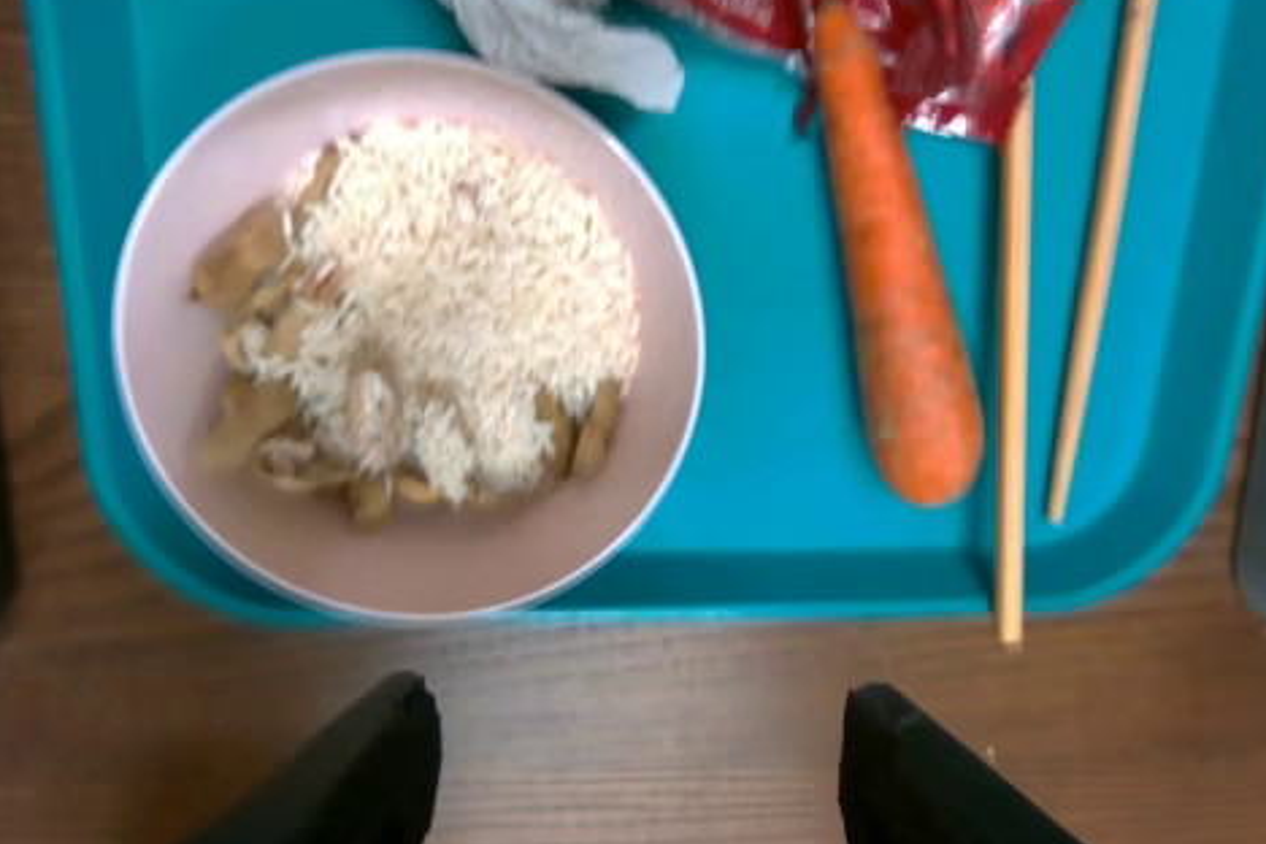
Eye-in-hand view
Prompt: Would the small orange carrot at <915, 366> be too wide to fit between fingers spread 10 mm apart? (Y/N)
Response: Y

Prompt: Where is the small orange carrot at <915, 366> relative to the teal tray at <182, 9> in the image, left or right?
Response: right

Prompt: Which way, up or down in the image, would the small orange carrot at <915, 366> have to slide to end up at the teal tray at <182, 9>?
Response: up

